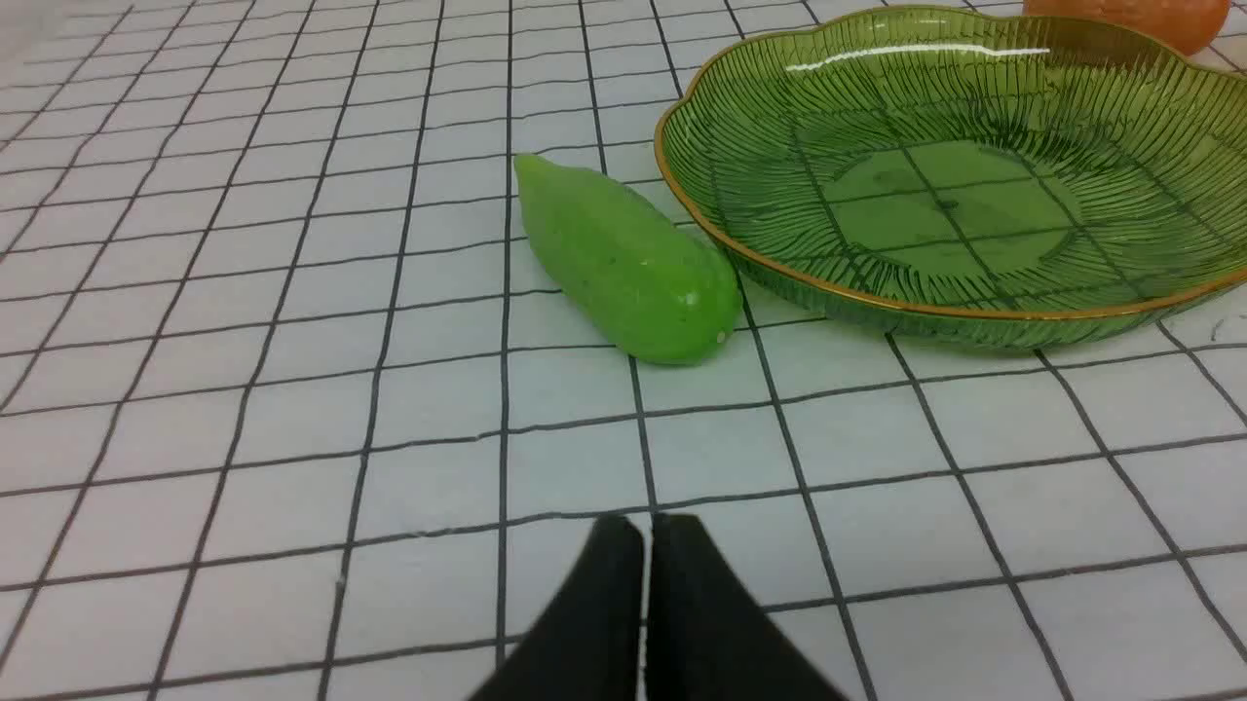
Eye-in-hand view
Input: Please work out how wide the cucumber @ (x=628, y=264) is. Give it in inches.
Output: About 1.9 in
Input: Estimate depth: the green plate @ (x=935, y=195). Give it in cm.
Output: About 39.6 cm
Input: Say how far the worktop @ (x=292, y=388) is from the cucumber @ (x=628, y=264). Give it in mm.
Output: About 134 mm
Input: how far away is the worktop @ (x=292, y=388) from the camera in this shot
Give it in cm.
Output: About 32.8 cm
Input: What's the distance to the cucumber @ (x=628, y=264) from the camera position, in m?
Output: About 0.305 m
